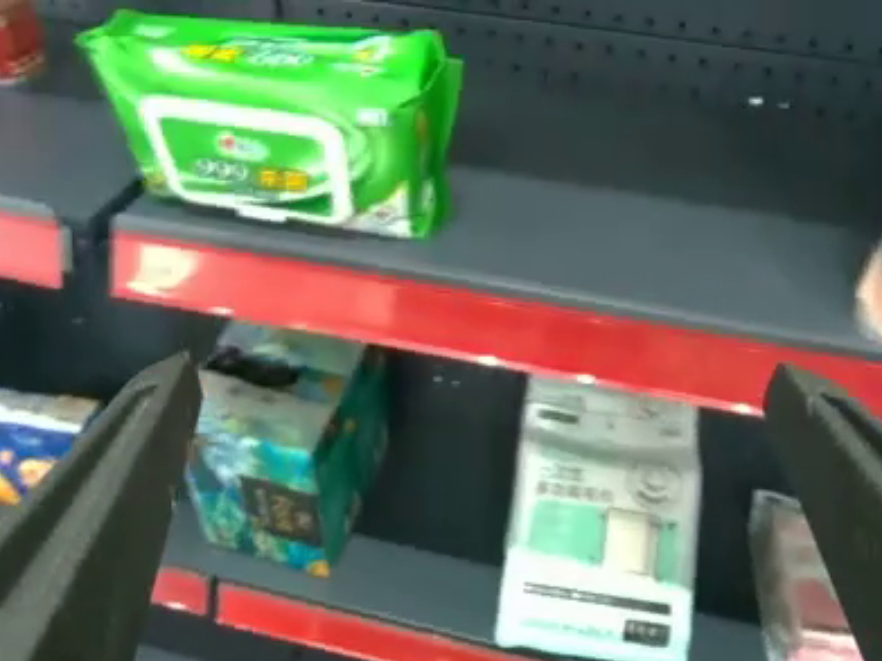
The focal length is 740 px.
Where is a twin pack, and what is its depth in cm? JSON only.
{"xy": [596, 598], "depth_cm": 67.9}
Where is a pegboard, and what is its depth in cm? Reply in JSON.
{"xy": [551, 55], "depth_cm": 61.5}
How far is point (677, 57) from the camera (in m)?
0.59
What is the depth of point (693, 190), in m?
0.51
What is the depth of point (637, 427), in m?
0.75
